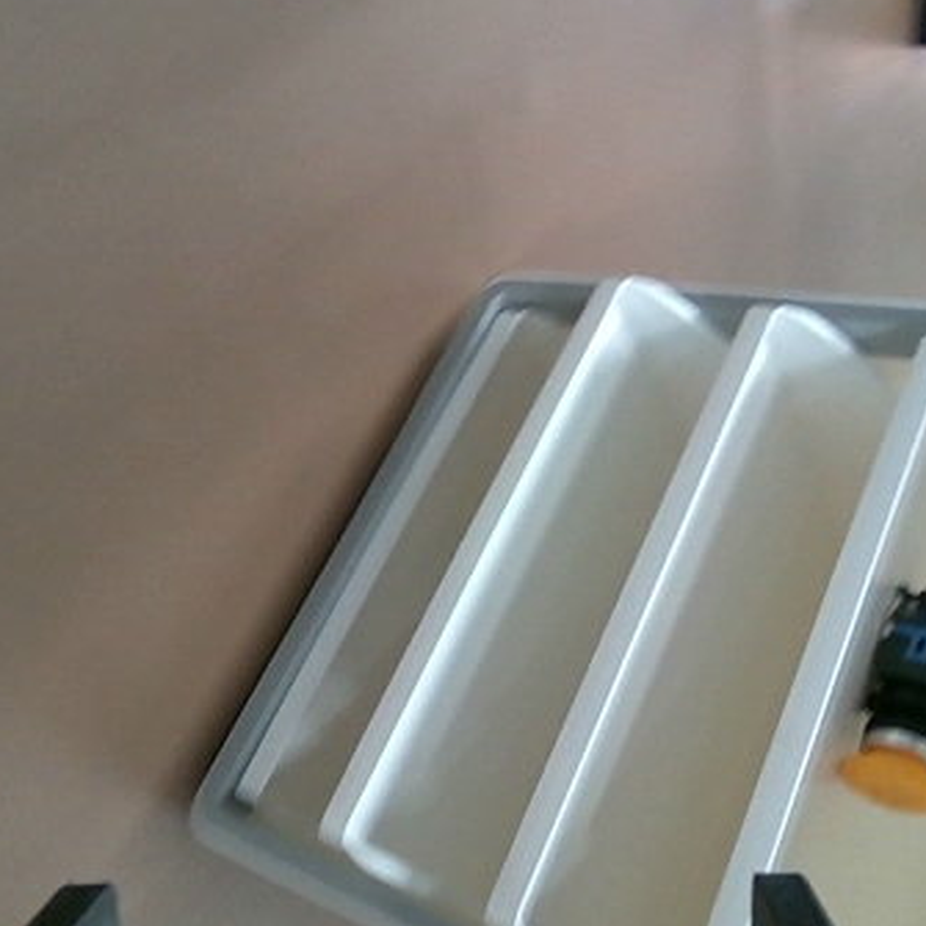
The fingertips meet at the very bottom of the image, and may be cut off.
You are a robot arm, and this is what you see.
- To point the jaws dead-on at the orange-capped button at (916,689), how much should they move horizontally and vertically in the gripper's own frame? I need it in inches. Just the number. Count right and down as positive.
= [+6.2, +1.0]
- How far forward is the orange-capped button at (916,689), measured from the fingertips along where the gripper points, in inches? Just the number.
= 8.7
